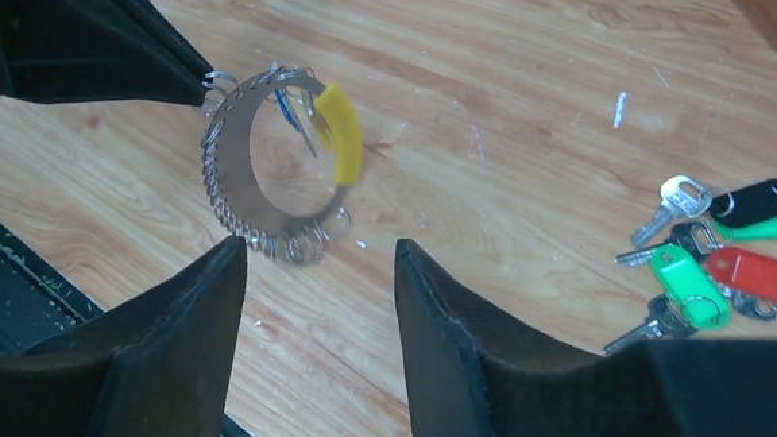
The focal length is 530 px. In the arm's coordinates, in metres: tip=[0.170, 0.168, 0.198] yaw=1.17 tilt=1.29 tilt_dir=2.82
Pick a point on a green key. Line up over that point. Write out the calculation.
Green key: pixel (688, 286)
Where the gripper would land: (415, 337)
Error right in the image ~ 0.150 m
Error up in the image ~ 0.020 m
Image right, in the arm's axes = (cos(yaw), sin(yaw)) = (cos(1.17), sin(1.17)) = (0.390, 0.921)
Image up, in the arm's axes = (-sin(yaw), cos(yaw)) = (-0.921, 0.390)
Move = error right * image right + error up * image up = 0.150 * (0.390, 0.921) + 0.020 * (-0.921, 0.390) = (0.040, 0.146) m
Goal = tip + move = (0.170, 0.168) + (0.040, 0.146) = (0.210, 0.314) m
Length of the move = sqrt(0.040**2 + 0.146**2) = 0.151 m
Lined up before the move (within 0.02 m)? 0.151 >= 0.02, so no
